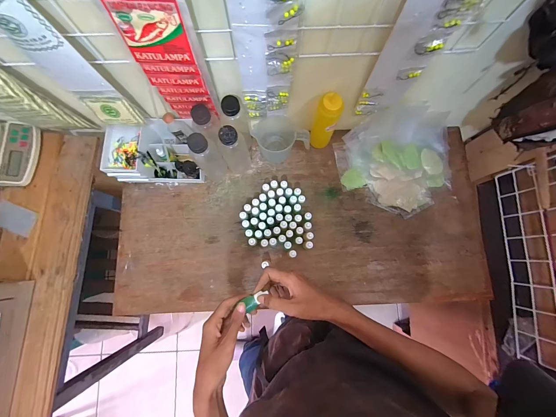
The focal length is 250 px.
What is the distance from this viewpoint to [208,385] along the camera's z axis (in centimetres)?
34.7

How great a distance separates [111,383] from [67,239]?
1024mm

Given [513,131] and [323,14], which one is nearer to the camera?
[323,14]

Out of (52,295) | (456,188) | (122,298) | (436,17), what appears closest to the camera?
(436,17)

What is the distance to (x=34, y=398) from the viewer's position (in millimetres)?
518

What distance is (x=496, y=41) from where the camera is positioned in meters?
0.44

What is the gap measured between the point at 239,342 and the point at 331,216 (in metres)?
1.01

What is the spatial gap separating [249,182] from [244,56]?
13.24 inches

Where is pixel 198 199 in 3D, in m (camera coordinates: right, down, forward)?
(-0.224, -0.024, 0.689)

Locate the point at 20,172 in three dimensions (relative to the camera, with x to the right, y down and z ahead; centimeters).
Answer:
(-60.6, -8.4, 57.8)

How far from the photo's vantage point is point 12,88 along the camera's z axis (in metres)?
0.44

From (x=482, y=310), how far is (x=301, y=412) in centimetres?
70.8

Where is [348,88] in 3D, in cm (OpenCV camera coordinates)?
(16.3, -27.6, 56.7)

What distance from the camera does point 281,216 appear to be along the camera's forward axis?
63.4cm

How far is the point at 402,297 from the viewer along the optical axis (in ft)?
2.09

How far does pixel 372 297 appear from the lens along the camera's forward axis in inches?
25.25

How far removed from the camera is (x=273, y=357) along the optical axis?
0.50 metres

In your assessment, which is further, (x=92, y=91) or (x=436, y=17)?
(x=92, y=91)

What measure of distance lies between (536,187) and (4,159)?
1.25 metres

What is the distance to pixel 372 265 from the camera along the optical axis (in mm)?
663

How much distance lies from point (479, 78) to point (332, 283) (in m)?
0.57

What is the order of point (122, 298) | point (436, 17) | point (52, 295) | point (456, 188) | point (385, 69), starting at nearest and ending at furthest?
point (436, 17) < point (385, 69) < point (52, 295) < point (122, 298) < point (456, 188)
